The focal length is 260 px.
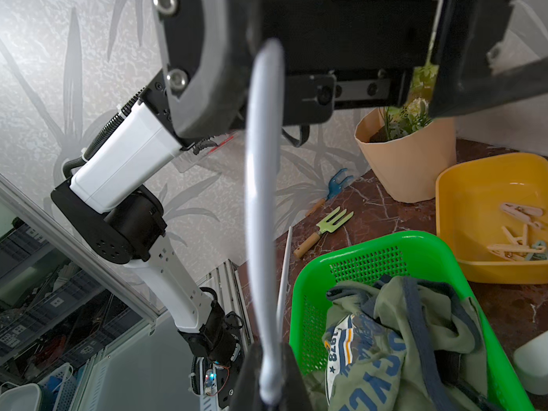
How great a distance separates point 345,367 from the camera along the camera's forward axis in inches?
11.83

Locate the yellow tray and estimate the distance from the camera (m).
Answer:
(471,193), 0.562 m

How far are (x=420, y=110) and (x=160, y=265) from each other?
0.543m

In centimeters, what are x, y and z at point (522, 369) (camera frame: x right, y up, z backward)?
(28.8, -17.7, -31.6)

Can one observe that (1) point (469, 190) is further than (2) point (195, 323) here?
Yes

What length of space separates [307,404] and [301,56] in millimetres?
117

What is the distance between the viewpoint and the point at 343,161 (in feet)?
2.843

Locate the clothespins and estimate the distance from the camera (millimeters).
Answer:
(509, 248), 428 millimeters

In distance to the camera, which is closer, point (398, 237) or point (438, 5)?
point (438, 5)

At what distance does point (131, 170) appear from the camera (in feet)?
0.909

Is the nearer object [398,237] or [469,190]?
[398,237]

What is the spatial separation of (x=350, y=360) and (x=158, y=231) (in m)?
0.316

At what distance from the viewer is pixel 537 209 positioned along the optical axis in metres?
0.464

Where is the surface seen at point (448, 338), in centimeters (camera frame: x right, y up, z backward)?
(19.1, -13.6, -29.6)

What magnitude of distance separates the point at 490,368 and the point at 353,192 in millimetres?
533

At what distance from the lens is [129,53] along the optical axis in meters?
0.605

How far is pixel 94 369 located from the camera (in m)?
0.836

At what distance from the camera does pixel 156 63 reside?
2.053 ft

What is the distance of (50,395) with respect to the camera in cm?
89.8
